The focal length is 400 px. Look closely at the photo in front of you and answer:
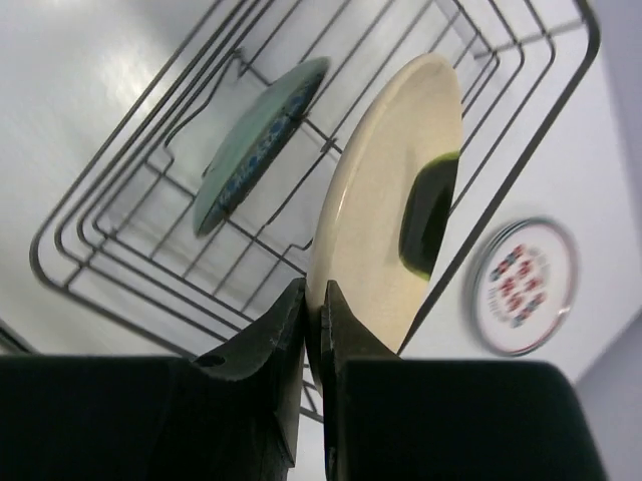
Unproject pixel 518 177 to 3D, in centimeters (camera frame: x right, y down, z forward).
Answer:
(23.1, -7.4, 48.1)

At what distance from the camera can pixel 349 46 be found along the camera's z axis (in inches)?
14.09

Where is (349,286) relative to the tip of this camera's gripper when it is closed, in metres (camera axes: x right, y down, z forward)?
(0.015, 0.004, 0.039)

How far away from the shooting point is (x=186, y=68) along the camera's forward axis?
30.9cm

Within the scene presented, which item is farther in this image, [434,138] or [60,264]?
[60,264]

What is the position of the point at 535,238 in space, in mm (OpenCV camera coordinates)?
(259, 2, 494)

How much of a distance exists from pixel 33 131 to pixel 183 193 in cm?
10.9

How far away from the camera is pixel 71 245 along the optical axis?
301mm

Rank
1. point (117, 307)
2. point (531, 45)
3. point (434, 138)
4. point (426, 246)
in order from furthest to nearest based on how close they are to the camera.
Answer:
point (531, 45) > point (117, 307) > point (426, 246) > point (434, 138)

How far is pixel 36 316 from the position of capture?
300 mm

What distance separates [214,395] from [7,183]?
32.7cm

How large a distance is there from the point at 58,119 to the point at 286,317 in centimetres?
27.9

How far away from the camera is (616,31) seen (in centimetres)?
48.1

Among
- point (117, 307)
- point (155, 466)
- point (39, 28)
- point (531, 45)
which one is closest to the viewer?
point (155, 466)

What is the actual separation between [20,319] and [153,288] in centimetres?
9.6

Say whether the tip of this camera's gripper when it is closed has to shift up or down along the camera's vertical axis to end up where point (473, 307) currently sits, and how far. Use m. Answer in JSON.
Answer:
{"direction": "down", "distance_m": 0.065}

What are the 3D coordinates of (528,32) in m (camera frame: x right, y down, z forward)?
(0.226, -0.234, 0.444)

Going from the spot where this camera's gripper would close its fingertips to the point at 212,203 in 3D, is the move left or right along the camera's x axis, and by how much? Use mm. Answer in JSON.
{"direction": "left", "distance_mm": 61}

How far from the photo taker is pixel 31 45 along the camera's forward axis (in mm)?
268

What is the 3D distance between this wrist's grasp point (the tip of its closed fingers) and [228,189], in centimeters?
10.1

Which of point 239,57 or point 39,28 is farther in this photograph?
point 239,57

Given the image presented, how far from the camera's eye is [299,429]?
0.086 m

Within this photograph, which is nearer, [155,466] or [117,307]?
[155,466]

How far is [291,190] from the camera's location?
0.360 meters

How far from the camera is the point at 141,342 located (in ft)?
1.103

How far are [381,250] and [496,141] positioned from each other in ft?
1.054

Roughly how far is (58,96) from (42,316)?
16.6 centimetres
